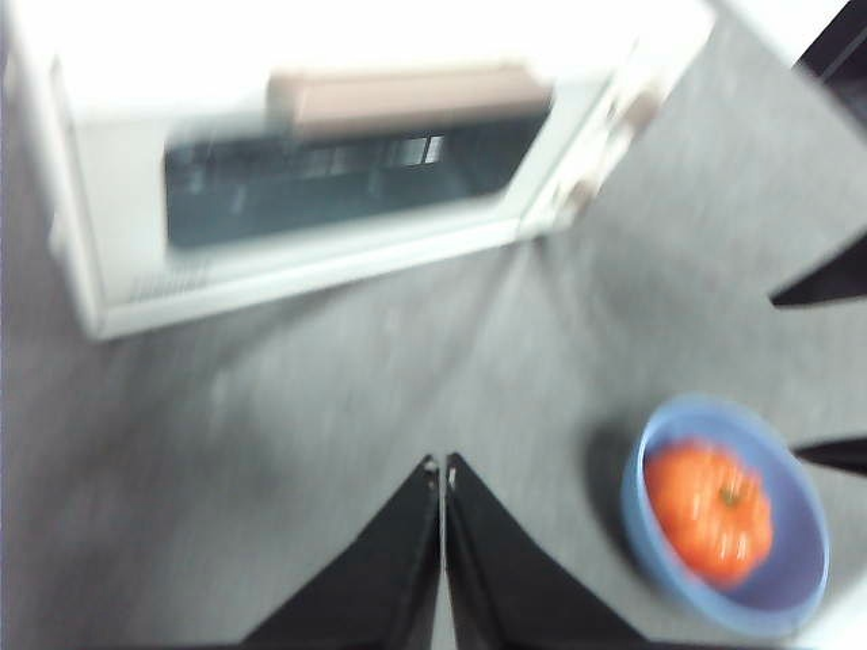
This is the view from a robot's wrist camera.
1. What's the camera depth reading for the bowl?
roughly 379 mm
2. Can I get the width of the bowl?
roughly 142 mm
